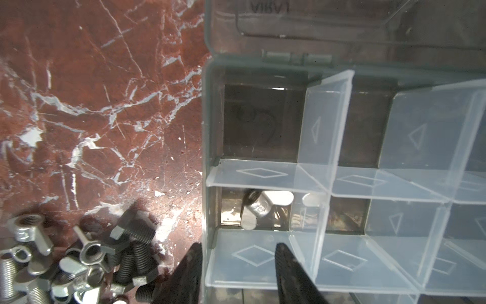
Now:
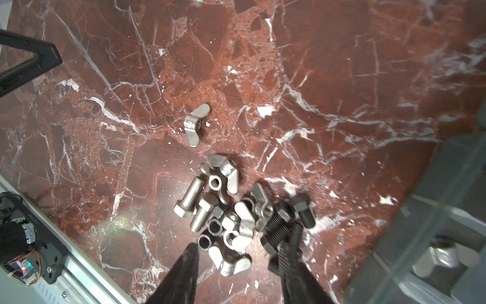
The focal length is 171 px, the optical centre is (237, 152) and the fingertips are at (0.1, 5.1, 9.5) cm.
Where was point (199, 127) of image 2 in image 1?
out of view
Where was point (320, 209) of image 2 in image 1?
[155, 214]
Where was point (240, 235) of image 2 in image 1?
[85, 291]
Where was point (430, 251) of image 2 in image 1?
[247, 210]
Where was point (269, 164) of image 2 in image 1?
[79, 196]
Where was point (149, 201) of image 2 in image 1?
out of view
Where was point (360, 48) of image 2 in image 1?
[84, 6]
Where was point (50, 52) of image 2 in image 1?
out of view
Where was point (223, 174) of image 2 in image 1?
[22, 240]
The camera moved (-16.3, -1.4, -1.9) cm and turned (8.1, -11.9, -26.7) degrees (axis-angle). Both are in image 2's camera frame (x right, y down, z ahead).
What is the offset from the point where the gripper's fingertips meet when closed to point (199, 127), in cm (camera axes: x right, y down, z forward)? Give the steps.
Match in image 1: out of view, so can't triangulate
Estimated depth ≈ 23.0 cm
Right of the camera ≈ -5.1 cm
Down from the camera ≈ -3.1 cm
From the fingertips = (right, down, depth) - fingertips = (-5.1, -3.1, 23.0) - (0.1, 5.1, 9.5) = (-5.2, -8.2, 13.5) cm
If I closed now, would that point be between the fingertips? no
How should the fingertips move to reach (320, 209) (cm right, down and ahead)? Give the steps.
Match in image 1: (155, 214)
Lens distortion: small
Without the rotation = (155, 214) rotated by (-8.1, 11.9, 26.7) degrees = (169, 200)
Shift in x = 169 - 320 = -151 px
Pixels from centre = 169 - 237 = -68 px
Depth = (focal length · move right - pixels from centre · move ahead) / shift = (171 · (-16.3) - (-68) · (-1.9)) / (-151) = (-2787.3 - 129.2) / (-151) = -2916.5 / (-151) = 19.3 cm
Right of the camera ≈ 9.4 cm
Down from the camera ≈ 5.9 cm
From the fingertips = (right, down, depth) - fingertips = (9.4, 5.9, 19.3) - (0.1, 5.1, 9.5) = (9.3, 0.8, 9.8) cm
If I closed now, would that point be between the fingertips? no
